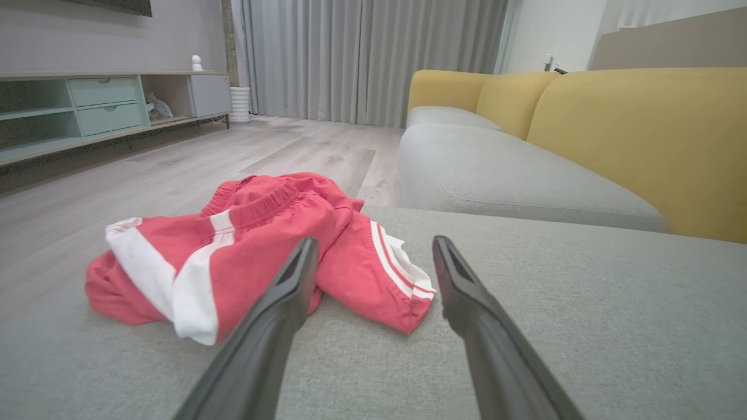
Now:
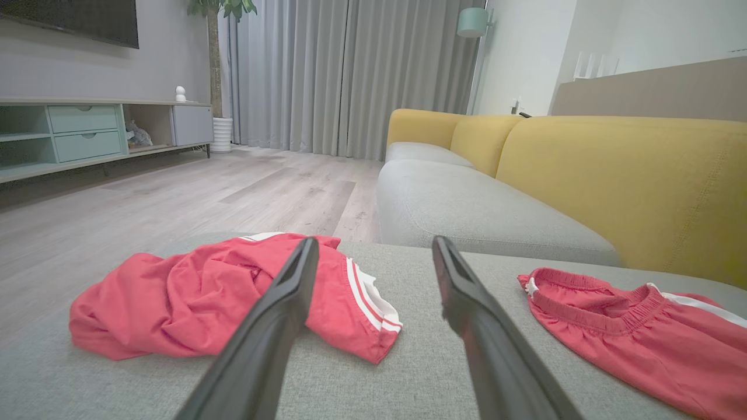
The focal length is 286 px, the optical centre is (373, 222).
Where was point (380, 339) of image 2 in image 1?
[411, 307]
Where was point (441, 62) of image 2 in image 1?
[467, 17]
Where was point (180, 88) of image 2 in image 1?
[195, 57]
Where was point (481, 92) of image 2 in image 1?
[510, 49]
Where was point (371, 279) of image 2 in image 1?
[399, 242]
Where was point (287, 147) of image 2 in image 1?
[305, 116]
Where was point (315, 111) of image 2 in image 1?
[332, 77]
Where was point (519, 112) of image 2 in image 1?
[554, 68]
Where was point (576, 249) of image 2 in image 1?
[619, 215]
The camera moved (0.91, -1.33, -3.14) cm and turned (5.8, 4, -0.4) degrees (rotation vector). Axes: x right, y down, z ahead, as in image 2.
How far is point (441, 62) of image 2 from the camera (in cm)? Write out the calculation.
In image 1: (467, 17)
Lens distortion: small
Without the rotation = (467, 17) rotated by (-5.8, -4, 0.4) degrees = (441, 62)
Shift in x = 441 - 441 = 0 px, too small to triangulate
Depth ~ 335.2 cm
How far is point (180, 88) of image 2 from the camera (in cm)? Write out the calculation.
In image 1: (195, 57)
Lens distortion: small
Without the rotation = (195, 57) rotated by (-5.8, -4, 0.4) degrees = (177, 86)
Shift in x = 177 - 180 = -3 px, too small to triangulate
Depth ~ 247.4 cm
